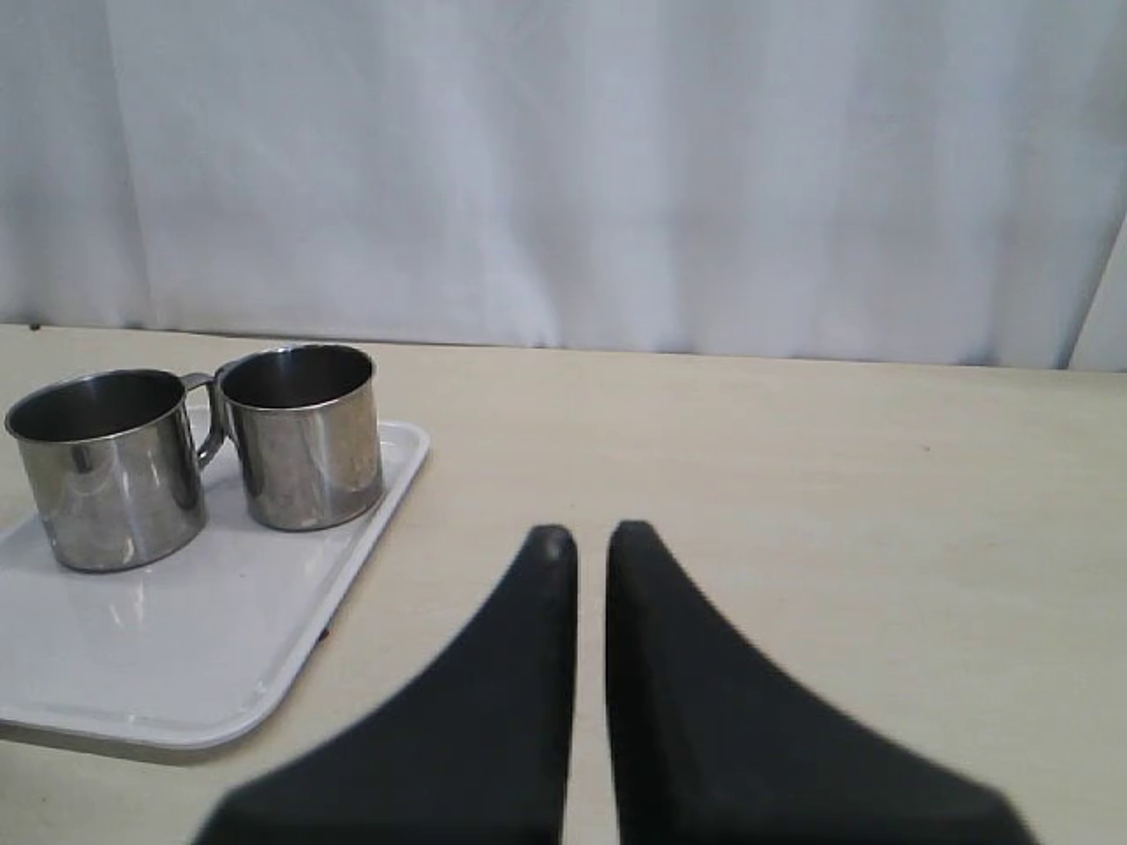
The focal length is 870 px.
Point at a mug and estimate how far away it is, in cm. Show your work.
Position in the image: (108, 465)
Opposite edges: (88, 376), (135, 567)
Size in the image = √((135 − 88)² + (567 − 376)²) = 197 px
Real size ≈ 11.0 cm
Depth = focal length × real size / size in the image = 870 × 11.0 / 197 = 48.6 cm
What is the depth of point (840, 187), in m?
0.670
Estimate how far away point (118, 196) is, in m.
0.725
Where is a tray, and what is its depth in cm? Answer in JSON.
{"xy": [196, 652], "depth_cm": 41.8}
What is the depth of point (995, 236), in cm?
67.8
